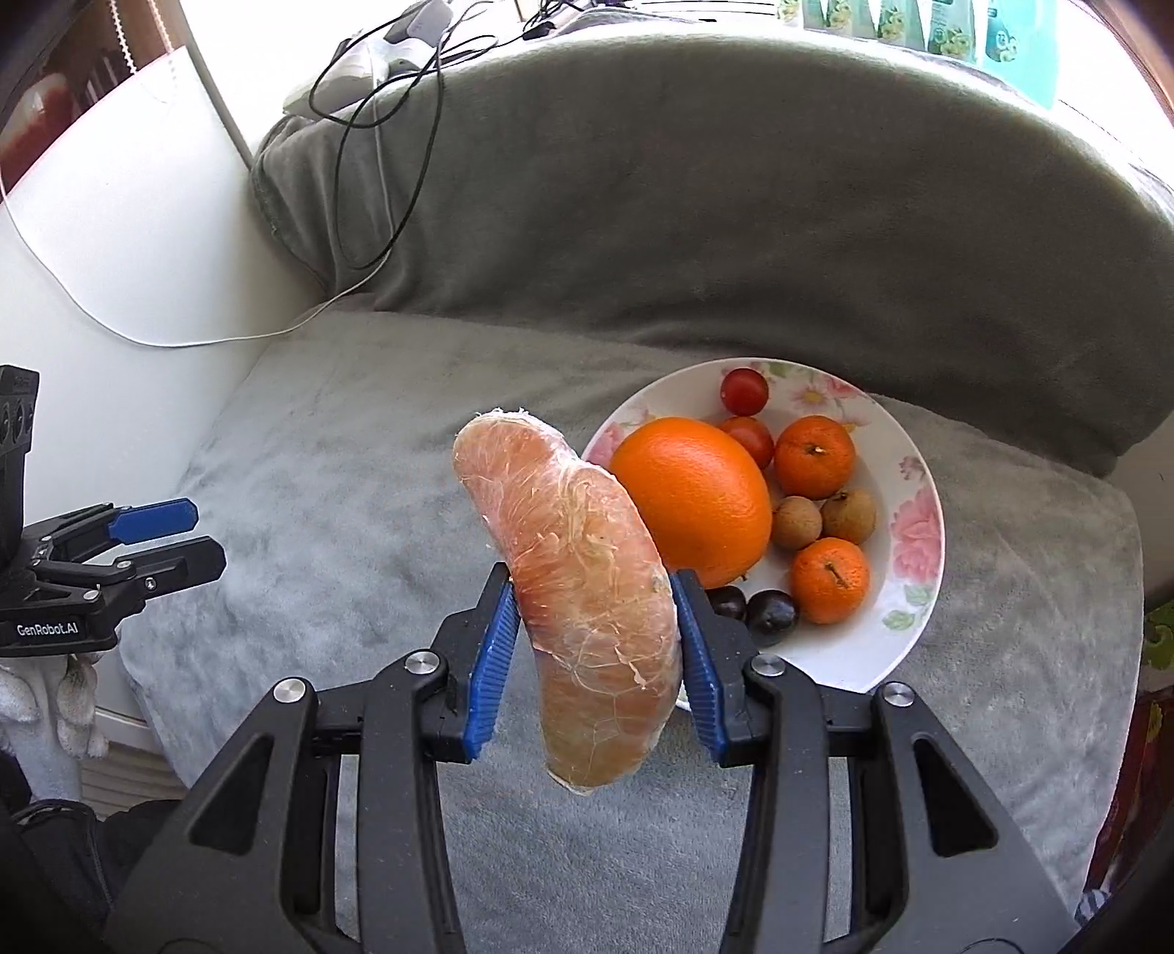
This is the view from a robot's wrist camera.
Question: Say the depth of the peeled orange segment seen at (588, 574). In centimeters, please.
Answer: 10.0 cm

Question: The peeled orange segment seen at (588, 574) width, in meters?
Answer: 0.036 m

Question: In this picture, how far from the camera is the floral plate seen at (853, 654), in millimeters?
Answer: 153 mm

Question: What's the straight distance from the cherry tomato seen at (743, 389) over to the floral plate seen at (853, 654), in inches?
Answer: 5.3 in

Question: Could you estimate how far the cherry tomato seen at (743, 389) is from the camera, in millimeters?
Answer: 214 mm

